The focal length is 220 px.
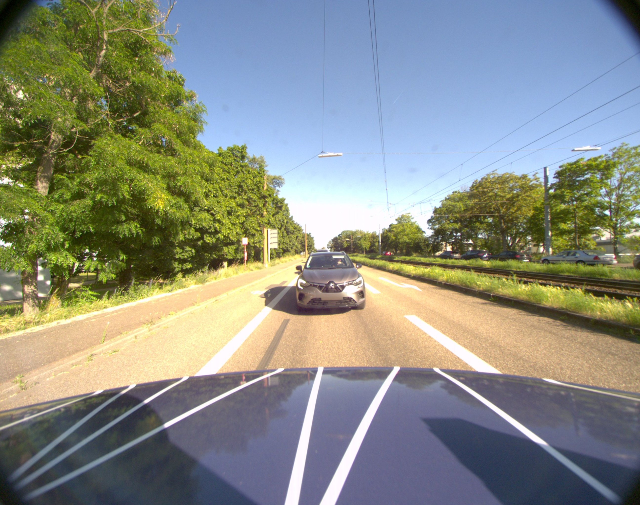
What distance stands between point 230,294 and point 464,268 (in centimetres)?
1835

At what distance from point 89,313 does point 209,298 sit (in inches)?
126

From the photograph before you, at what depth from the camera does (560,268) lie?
12.4 m

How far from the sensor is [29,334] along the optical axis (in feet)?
16.4

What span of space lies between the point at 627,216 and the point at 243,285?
3763 centimetres

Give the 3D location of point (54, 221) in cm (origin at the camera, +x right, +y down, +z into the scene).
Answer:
(-710, -90, 597)

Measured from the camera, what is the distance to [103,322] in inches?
228

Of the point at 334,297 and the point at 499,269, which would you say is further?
the point at 499,269

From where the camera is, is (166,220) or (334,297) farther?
(166,220)

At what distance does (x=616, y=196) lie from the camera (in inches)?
934

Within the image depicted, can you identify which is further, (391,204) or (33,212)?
(391,204)

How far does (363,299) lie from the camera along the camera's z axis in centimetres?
551

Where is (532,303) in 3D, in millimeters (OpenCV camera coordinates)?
(5145, 1176, 5476)

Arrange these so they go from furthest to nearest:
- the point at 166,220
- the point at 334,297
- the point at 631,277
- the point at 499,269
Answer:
1. the point at 499,269
2. the point at 631,277
3. the point at 166,220
4. the point at 334,297

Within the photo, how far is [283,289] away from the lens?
10717mm

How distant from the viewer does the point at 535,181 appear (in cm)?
3120

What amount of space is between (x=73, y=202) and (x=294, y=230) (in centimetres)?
4295

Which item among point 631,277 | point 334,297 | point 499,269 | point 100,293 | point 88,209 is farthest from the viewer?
point 100,293

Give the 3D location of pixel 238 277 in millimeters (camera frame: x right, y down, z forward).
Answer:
(-5934, 1625, 16165)

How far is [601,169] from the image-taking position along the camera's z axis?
22.8 meters

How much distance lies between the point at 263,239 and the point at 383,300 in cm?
1854

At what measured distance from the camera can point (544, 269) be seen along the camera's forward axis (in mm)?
13397

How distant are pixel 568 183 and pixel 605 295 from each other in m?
25.7
